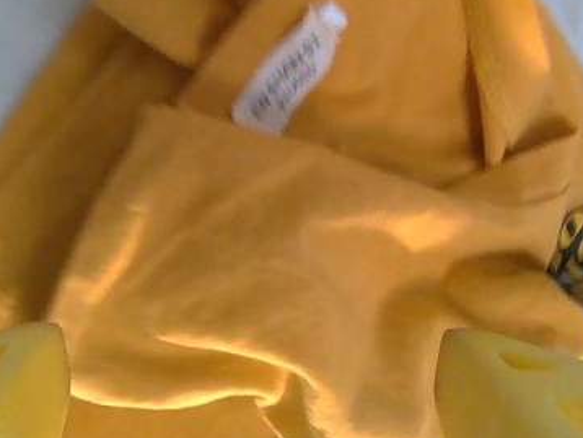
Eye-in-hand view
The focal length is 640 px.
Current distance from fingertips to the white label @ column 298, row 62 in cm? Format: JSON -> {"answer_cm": 10.5}
